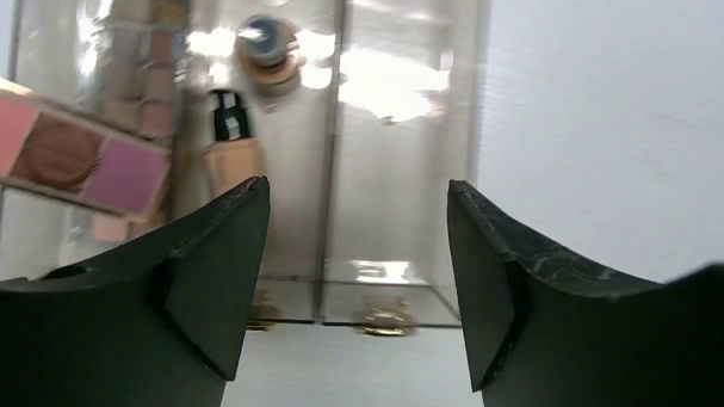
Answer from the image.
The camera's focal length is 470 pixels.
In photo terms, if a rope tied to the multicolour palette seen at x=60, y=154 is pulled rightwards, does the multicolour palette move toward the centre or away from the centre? toward the centre
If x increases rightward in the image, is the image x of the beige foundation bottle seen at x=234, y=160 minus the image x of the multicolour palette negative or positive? positive
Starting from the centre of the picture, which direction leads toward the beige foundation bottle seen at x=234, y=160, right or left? left
